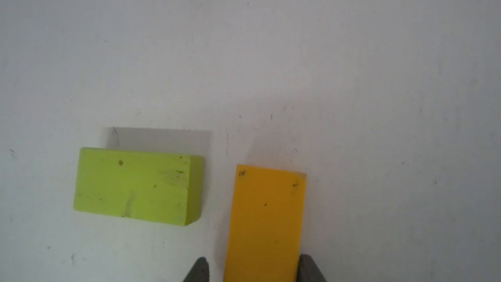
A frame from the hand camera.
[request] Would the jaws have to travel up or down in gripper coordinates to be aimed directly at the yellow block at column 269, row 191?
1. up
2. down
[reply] 1.
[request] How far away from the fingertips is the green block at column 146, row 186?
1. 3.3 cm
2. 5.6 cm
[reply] 2.
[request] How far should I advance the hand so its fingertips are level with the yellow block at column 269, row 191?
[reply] 0.7 cm
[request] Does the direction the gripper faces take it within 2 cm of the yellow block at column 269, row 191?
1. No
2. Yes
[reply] 1.
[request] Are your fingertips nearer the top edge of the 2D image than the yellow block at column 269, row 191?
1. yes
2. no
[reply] 2.
